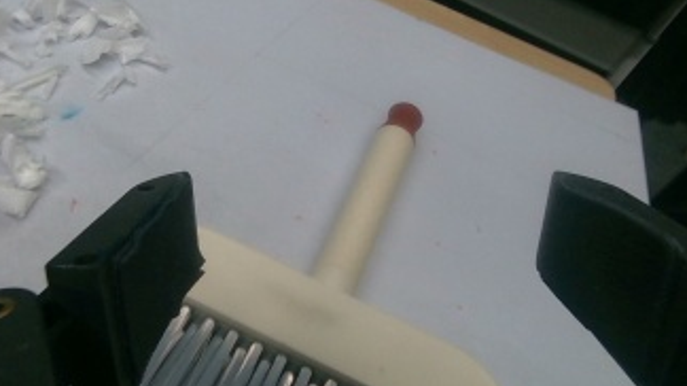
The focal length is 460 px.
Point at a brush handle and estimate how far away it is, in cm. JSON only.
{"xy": [340, 264], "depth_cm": 20.7}
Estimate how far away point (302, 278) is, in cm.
18.0
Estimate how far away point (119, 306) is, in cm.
6.7
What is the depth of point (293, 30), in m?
0.347
